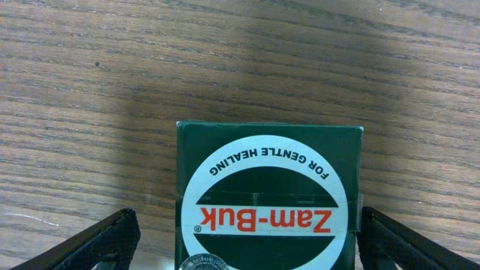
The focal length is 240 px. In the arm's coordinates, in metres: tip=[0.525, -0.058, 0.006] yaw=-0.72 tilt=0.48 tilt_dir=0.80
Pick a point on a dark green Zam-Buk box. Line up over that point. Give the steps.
Dark green Zam-Buk box: at (267, 177)
Going straight down, the gripper lands at: (239, 221)
Error right in the image ≈ 0.009 m
Error up in the image ≈ 0.020 m
Image right, in the arm's axes = (cos(yaw), sin(yaw)) = (cos(-0.72), sin(-0.72)) = (0.752, -0.659)
Image up, in the arm's axes = (-sin(yaw), cos(yaw)) = (0.659, 0.752)
Move = error right * image right + error up * image up = 0.009 * (0.752, -0.659) + 0.020 * (0.659, 0.752) = (0.020, 0.009) m
New position = tip + move = (0.525, -0.058) + (0.020, 0.009) = (0.545, -0.049) m
Length of the move = sqrt(0.020^2 + 0.009^2) = 0.022 m
Lined up before the move (within 0.02 m)? 0.022 >= 0.02, so no
